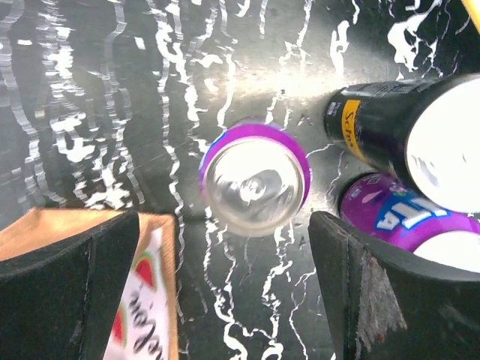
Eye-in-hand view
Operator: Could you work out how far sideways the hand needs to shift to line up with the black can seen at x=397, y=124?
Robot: Right: 8 cm.
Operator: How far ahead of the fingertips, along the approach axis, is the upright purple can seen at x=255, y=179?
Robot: Approx. 2 cm.
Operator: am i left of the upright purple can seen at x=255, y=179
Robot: Yes.
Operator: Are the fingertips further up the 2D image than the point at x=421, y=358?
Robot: Yes.
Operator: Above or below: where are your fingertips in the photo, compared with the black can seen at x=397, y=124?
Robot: Below.
